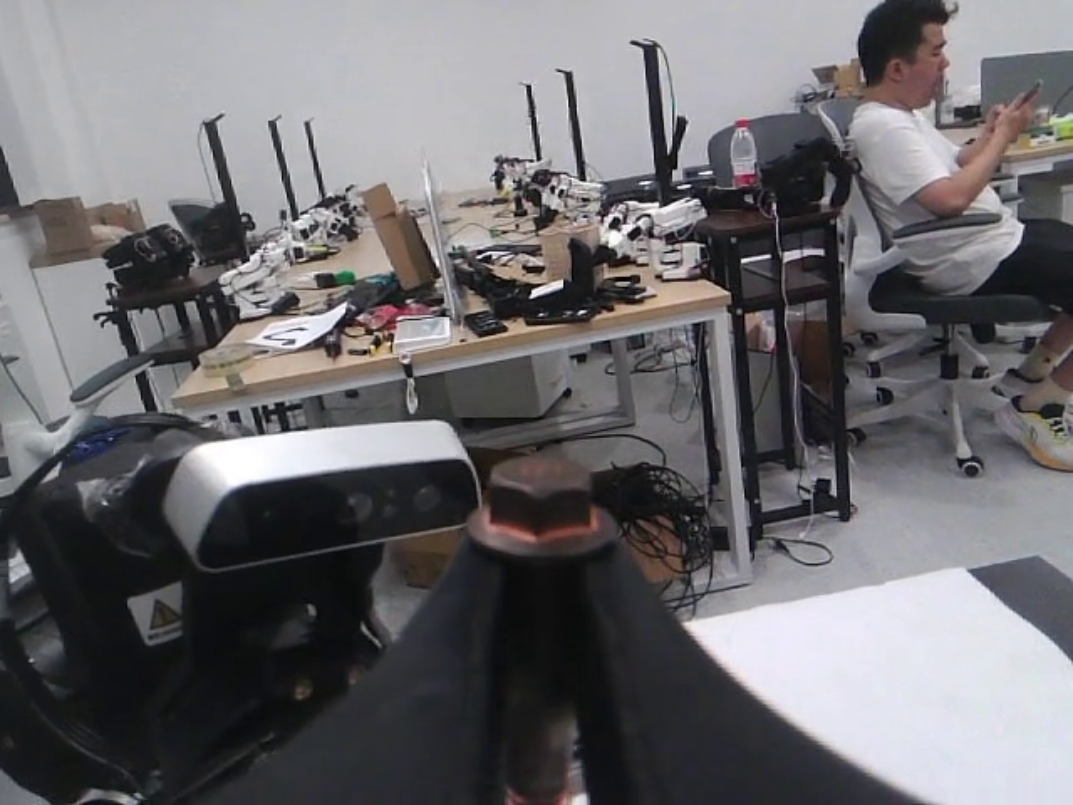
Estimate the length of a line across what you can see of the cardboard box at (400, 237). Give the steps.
Real span ≈ 27.2 cm
Edges: (377, 186), (422, 284)
Span in pixels = √((422 - 377)² + (284 - 186)²) = 108 px
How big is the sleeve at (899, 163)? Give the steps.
Real span ≈ 20.9 cm
Edges: (872, 126), (920, 191)
Span in pixels = √((920 - 872)² + (191 - 126)²) = 81 px
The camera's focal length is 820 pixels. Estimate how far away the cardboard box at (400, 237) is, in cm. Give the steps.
Depth = focal length × real span / span in pixels = 820 × 27.2 / 108 = 206.5 cm
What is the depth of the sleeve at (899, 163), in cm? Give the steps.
Depth = focal length × real span / span in pixels = 820 × 20.9 / 81 = 211.6 cm
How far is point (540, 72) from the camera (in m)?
4.251
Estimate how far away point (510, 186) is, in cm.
379.8
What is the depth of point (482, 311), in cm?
191.7
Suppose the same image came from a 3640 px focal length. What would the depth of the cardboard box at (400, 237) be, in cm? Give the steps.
Depth = focal length × real span / span in pixels = 3640 × 27.2 / 108 = 916.7 cm
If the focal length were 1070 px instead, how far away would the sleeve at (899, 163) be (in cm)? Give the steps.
Depth = focal length × real span / span in pixels = 1070 × 20.9 / 81 = 276.1 cm
